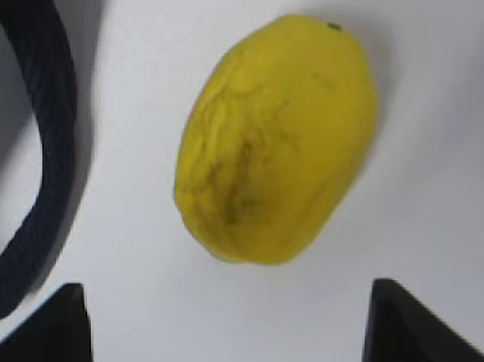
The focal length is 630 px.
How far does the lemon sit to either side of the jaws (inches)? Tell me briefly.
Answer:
Around 0.6 in to the right.
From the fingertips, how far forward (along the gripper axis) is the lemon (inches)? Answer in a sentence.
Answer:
I'd say 1.6 in.
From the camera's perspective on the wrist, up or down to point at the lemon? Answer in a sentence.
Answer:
That's a move up.
